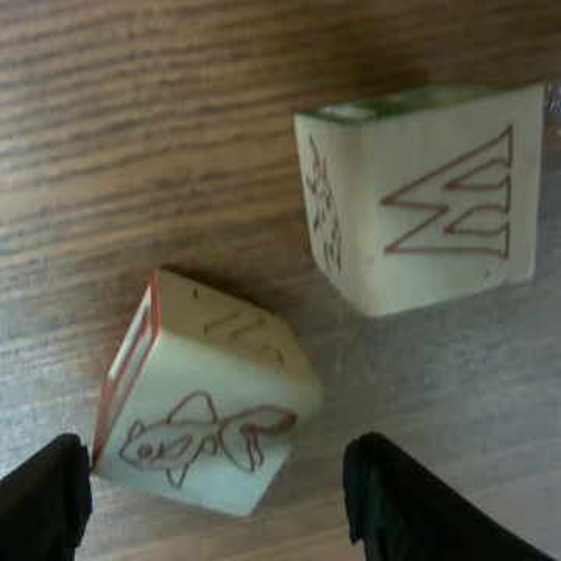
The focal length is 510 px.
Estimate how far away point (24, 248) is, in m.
0.098
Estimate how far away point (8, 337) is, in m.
0.104
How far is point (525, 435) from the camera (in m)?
0.136
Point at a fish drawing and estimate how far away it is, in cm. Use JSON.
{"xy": [164, 446], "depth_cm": 8.4}
